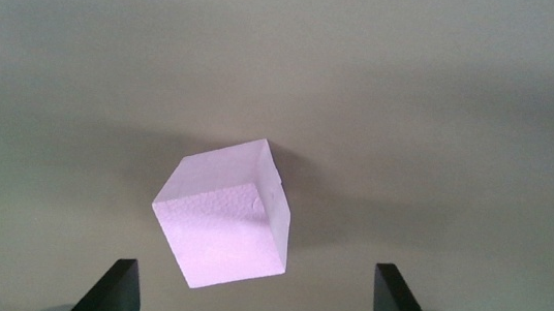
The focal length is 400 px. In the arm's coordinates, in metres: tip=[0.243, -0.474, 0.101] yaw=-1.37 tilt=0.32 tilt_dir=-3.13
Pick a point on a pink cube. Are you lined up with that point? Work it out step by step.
Pink cube: at (224, 215)
Going straight down, the gripper lands at: (269, 207)
Gap right in the image ≈ -0.023 m
Gap up in the image ≈ -0.001 m
Image right, in the arm's axes = (cos(yaw), sin(yaw)) = (cos(-1.37), sin(-1.37)) = (0.199, -0.980)
Image up, in the arm's axes = (-sin(yaw), cos(yaw)) = (0.980, 0.199)
Move = gap right × image right + gap up × image up = -0.023 × (0.199, -0.980) + (-0.001) × (0.980, 0.199) = (-0.006, 0.022) m
New position = tip + move = (0.243, -0.474) + (-0.006, 0.022) = (0.237, -0.452) m
Distance to move = √((-0.006)² + 0.022²) = 0.023 m
Lined up (within 0.02 m)? 0.023 ≥ 0.02, so no
